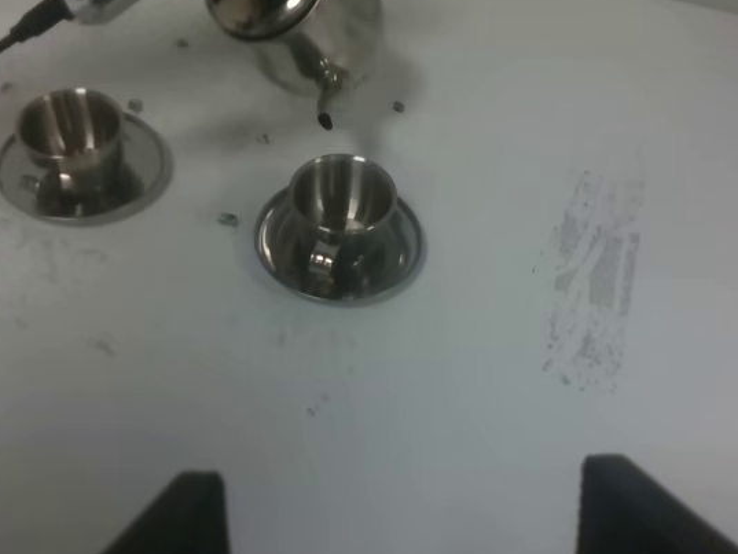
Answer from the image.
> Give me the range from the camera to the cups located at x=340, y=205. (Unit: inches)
18.3 in.
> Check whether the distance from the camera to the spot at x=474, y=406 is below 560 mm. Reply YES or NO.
YES.
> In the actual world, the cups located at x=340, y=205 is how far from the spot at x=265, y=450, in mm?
148 mm.
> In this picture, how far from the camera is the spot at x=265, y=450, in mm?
389 mm.
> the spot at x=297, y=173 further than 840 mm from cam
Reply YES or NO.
NO.
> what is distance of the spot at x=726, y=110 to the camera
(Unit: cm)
58.5 cm.
